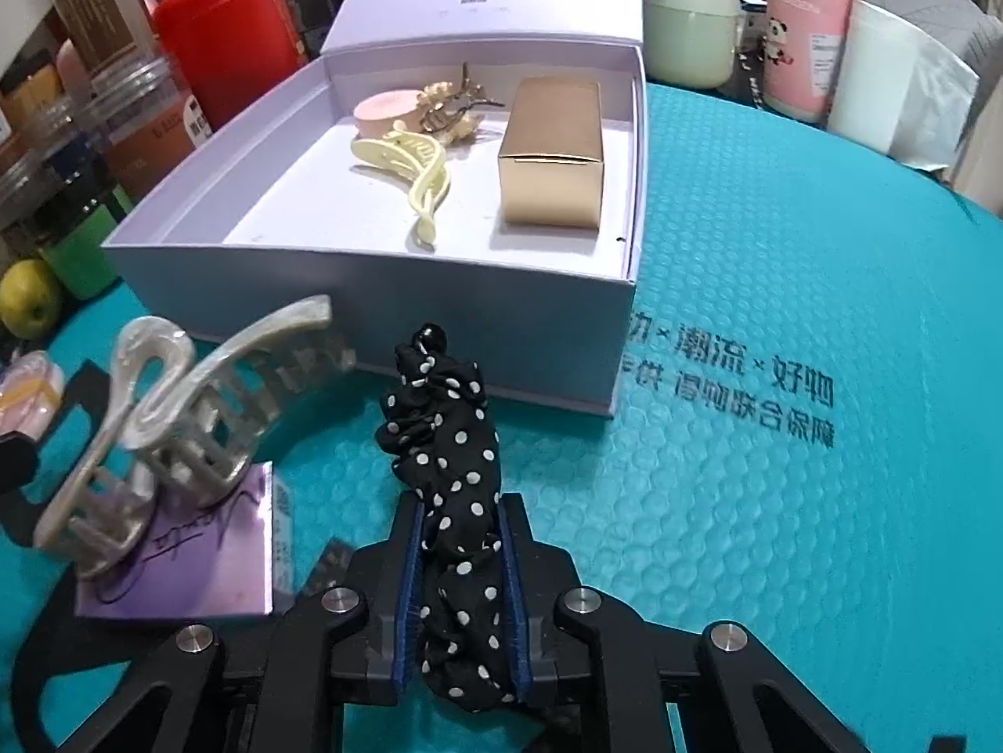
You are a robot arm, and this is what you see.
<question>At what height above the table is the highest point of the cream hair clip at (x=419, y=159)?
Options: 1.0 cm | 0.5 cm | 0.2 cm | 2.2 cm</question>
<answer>2.2 cm</answer>
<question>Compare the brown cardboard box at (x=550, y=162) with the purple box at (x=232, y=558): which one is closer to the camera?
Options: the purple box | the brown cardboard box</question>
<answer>the purple box</answer>
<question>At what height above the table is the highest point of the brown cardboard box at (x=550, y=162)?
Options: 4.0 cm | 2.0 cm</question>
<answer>4.0 cm</answer>
